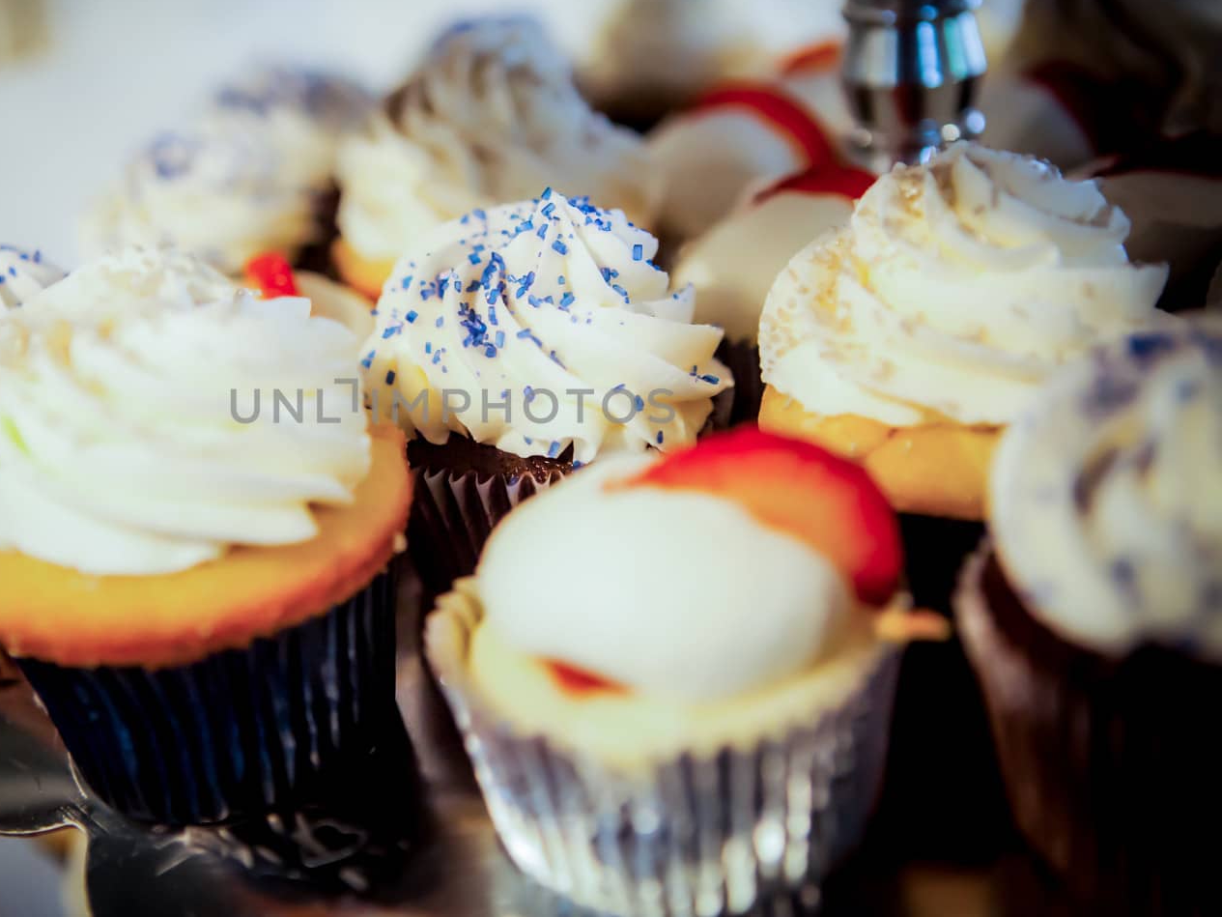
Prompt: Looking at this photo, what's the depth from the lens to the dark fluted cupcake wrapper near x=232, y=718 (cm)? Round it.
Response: 28 cm

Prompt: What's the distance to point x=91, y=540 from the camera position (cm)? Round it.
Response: 27 cm

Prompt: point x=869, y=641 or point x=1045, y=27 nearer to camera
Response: point x=869, y=641

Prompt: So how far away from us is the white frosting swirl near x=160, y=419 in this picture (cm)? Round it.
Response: 27 cm

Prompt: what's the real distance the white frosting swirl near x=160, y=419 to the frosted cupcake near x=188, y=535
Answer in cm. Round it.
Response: 2 cm

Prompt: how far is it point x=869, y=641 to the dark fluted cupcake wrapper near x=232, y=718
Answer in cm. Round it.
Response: 10 cm

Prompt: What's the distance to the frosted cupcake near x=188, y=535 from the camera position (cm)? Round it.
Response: 27 cm

